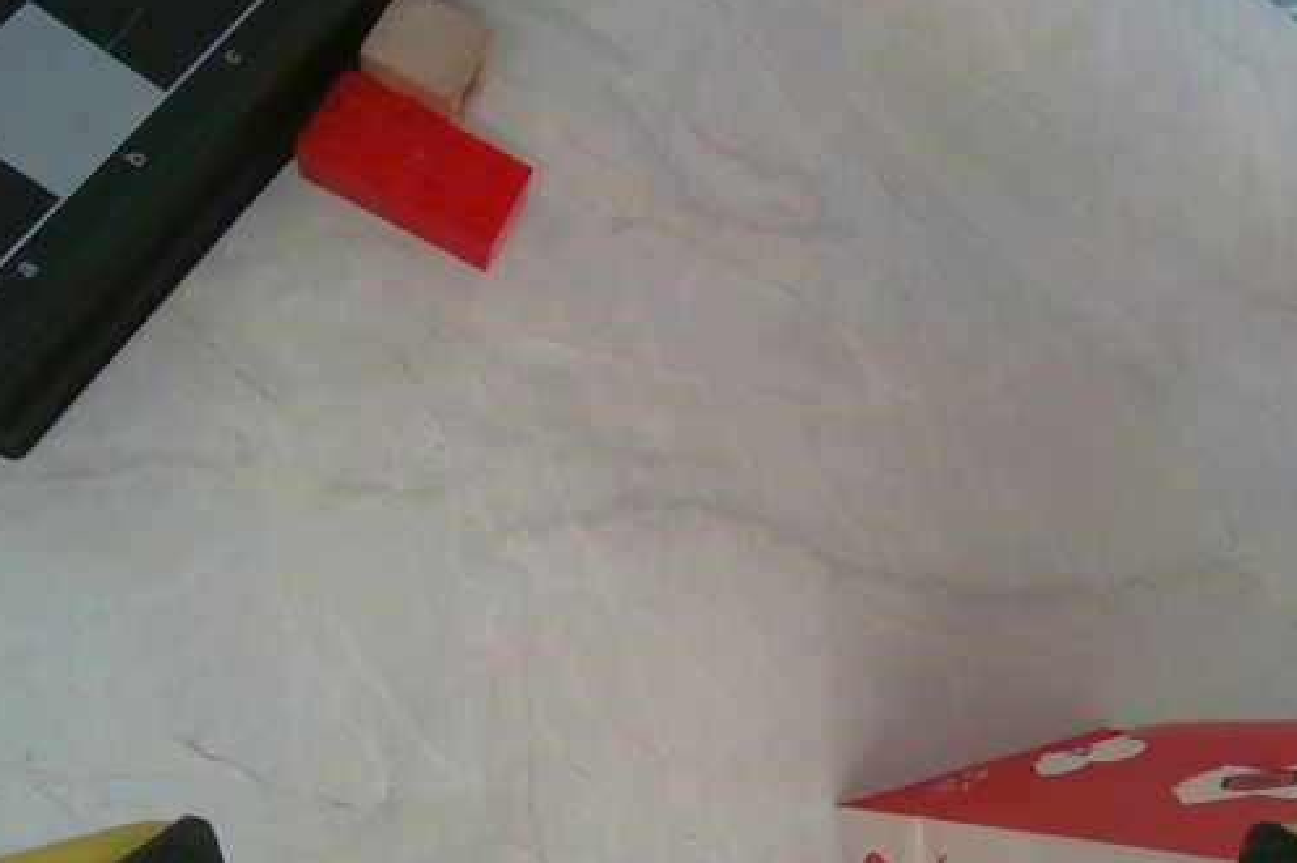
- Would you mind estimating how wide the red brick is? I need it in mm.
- 37 millimeters
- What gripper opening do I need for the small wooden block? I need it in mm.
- 32 millimeters
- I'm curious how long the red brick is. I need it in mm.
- 65 millimeters
